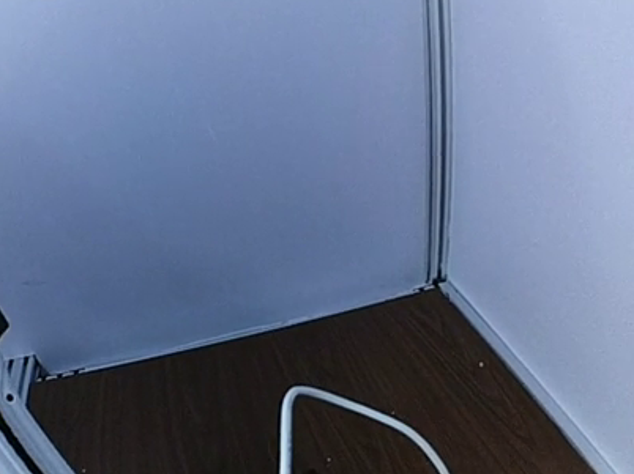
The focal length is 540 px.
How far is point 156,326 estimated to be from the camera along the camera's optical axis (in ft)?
2.796

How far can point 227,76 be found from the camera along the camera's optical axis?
0.710m

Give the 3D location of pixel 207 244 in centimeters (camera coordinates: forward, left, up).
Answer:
(81.6, 16.9, -1.2)

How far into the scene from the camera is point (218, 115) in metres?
0.730

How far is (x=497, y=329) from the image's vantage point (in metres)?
0.810

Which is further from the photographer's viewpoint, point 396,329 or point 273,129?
point 396,329

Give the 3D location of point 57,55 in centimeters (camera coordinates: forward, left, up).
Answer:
(62.1, 33.8, 24.3)

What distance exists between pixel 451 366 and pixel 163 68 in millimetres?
577

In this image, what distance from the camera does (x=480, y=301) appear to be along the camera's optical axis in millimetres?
851

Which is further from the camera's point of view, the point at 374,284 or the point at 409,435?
the point at 374,284

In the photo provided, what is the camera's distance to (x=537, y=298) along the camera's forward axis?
2.254 feet

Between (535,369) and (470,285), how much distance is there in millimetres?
203

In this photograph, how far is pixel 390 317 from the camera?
0.850m

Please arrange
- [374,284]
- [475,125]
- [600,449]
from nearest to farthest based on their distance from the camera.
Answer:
[600,449] → [475,125] → [374,284]

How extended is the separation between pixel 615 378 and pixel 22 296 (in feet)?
2.770

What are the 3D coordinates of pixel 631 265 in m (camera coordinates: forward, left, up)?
(0.503, -0.335, -0.028)

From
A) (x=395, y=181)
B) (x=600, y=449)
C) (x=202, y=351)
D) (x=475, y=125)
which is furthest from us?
(x=395, y=181)

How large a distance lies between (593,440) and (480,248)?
0.344m

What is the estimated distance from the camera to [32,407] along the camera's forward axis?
0.703 meters

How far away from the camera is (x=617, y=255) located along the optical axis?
1.706 feet

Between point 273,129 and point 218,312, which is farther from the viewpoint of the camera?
point 218,312

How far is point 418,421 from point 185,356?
36.8 centimetres

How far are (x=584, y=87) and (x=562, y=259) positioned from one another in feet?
0.699
